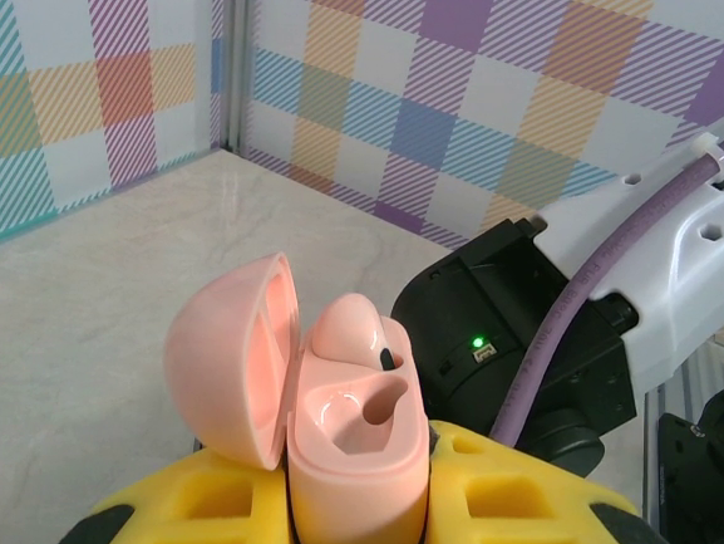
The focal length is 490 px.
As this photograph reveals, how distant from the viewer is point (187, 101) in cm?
77.1

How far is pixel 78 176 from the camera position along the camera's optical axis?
643 mm

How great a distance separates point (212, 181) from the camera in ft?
2.447

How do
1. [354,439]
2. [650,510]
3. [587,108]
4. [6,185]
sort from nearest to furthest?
[354,439], [650,510], [6,185], [587,108]

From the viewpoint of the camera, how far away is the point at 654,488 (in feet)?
1.514

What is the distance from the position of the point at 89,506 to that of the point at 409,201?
604 millimetres

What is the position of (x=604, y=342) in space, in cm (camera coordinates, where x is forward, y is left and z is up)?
(14.5, -7.1, -2.1)

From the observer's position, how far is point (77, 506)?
35.0 centimetres

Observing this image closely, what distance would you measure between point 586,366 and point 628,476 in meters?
0.408

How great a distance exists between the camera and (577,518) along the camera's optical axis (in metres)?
0.059

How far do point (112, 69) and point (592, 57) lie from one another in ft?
1.993

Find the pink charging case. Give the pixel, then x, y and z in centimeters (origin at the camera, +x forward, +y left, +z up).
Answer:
[354,459], at (6.4, 0.1, -2.4)

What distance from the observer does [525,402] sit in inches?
5.51

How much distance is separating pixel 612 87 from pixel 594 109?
0.108 ft

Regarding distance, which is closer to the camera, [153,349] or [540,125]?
[153,349]

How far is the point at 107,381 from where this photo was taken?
1.429 ft

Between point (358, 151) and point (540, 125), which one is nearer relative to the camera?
point (540, 125)

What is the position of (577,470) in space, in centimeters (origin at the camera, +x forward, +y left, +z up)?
(15.7, -6.9, -6.3)
